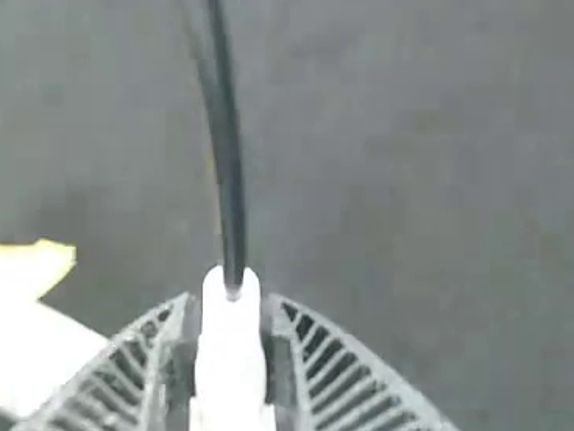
The surface at column 454, row 128 is at a depth of 27.2 centimetres.
The distance between the lens and the surface at column 237, row 30 is 27.8 centimetres.
The segment joining the surface at column 454, row 128 and the surface at column 237, row 30 has a length of 9.2 centimetres.
The depth of the surface at column 549, row 286 is 25.9 centimetres.
